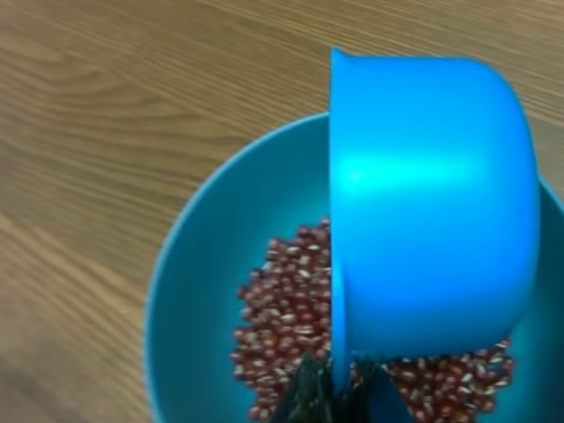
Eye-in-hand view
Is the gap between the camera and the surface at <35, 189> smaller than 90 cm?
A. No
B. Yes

B. Yes

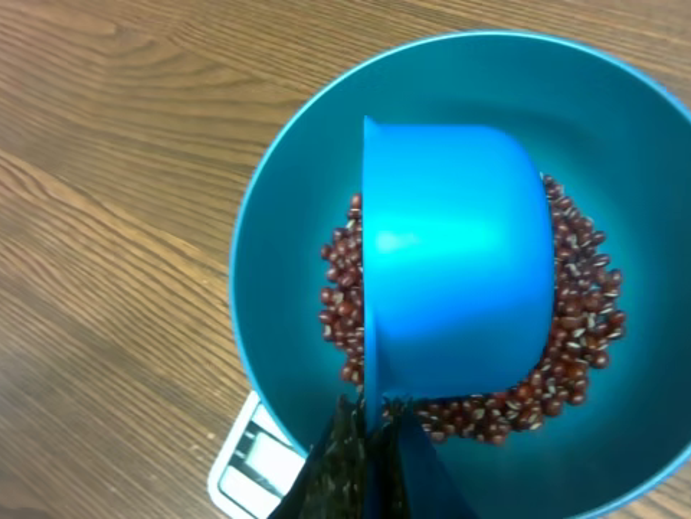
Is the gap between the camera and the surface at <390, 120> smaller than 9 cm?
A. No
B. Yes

A. No

